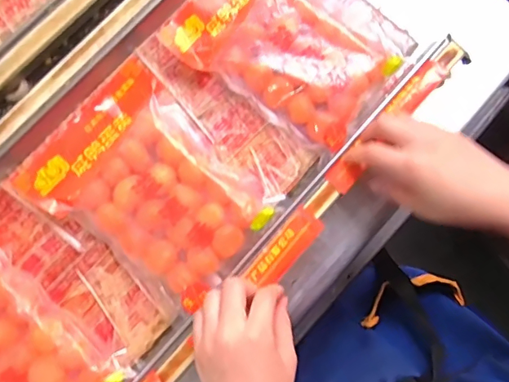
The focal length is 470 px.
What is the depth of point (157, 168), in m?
0.406
